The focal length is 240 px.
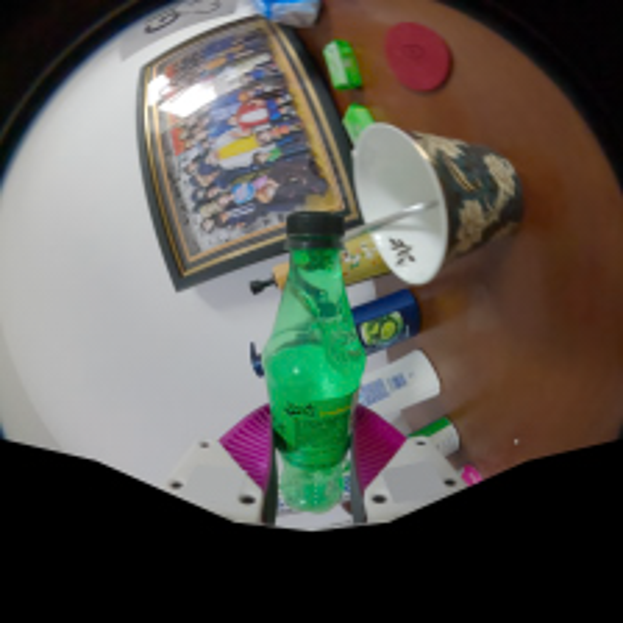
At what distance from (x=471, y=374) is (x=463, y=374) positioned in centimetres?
2.0

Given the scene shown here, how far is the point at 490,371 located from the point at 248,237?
0.372 m

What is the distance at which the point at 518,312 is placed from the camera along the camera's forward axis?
13.8 centimetres

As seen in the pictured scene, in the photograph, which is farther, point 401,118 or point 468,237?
point 401,118

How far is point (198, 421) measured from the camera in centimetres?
52.9

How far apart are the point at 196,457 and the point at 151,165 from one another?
454 millimetres

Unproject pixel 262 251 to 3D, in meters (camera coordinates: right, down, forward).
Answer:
(-0.074, -0.089, 0.356)

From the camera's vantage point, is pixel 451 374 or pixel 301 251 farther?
pixel 451 374

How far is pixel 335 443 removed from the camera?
108mm

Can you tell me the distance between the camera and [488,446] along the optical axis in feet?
0.647

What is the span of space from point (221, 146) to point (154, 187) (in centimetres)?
13.7

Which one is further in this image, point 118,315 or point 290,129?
point 118,315

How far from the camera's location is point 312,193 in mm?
341

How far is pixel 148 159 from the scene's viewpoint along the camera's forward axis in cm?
29.1

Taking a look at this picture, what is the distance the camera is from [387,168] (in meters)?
0.136

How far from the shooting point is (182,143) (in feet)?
0.998

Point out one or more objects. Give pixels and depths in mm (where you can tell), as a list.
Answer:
- red round lid (415, 51)
- white table (84, 307)
- green plastic bottle (310, 349): 94 mm
- white paper cup (399, 190): 149 mm

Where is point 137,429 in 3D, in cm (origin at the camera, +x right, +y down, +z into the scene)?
(-53.0, 36.2, 52.1)
